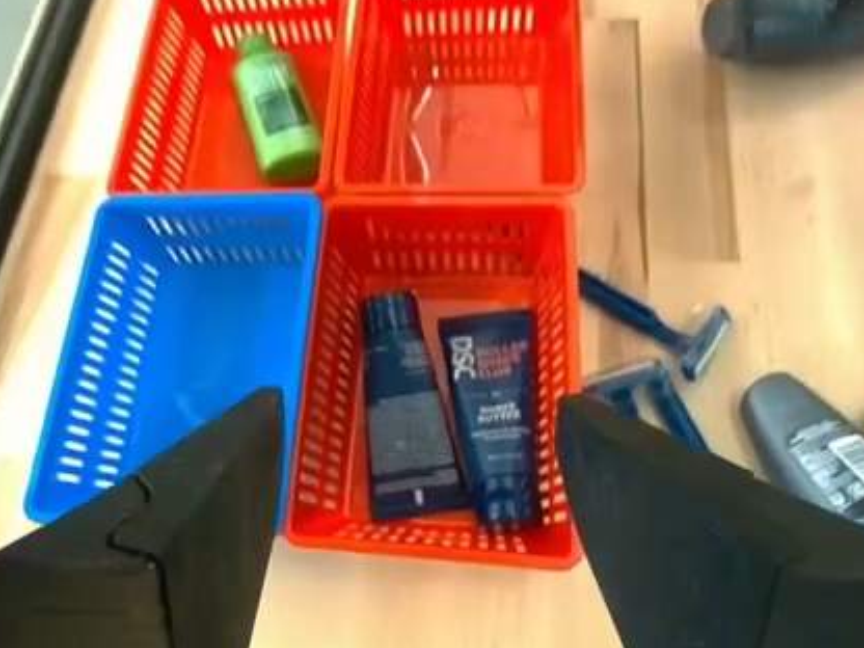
1. To pass between the green bottle @ (275, 106) and the dark blue tube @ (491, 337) without going around either, which side of the green bottle @ (275, 106) should the fingers skim past, right or left?
right
2. Imagine wiping the image blank with a sideways stroke beginning at the left border. Does the grey bottle @ (823, 462) vanish ahead of the centre point?
no
3. If a line-scan sensor read this frame column by column starting from the left edge, which would it capture first, the green bottle @ (275, 106) or the dark blue tube?
the green bottle
4. Using screen coordinates where y increases downward, is the dy needed to move a cursor from the dark blue tube to the grey bottle @ (823, 462) negative or positive?
positive
5. If the image were displayed upside down on a monitor, which of the grey bottle @ (823, 462) or the green bottle @ (275, 106) would a viewer see further down the screen?
the green bottle
